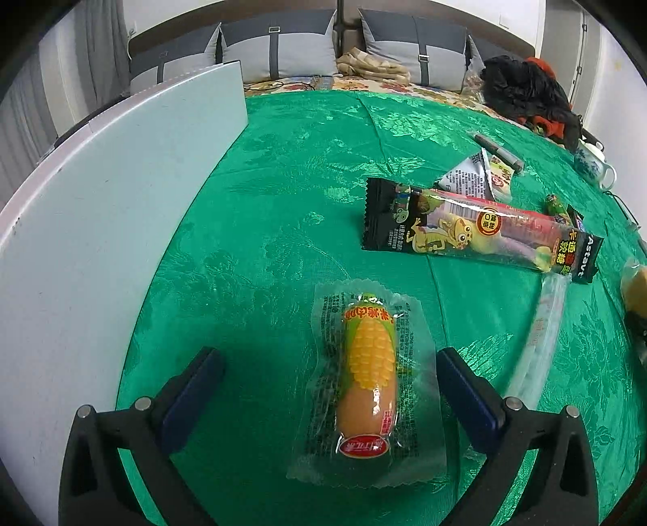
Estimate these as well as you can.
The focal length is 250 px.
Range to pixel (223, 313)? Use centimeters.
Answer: 12.8 cm
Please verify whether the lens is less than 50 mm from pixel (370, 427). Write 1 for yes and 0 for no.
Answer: 0
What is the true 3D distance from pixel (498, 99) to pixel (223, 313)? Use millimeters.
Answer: 1388 mm
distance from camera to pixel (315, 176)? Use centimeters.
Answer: 20.3 cm
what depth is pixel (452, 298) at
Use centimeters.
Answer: 13.2 cm
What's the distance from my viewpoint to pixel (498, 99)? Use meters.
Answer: 0.742 m
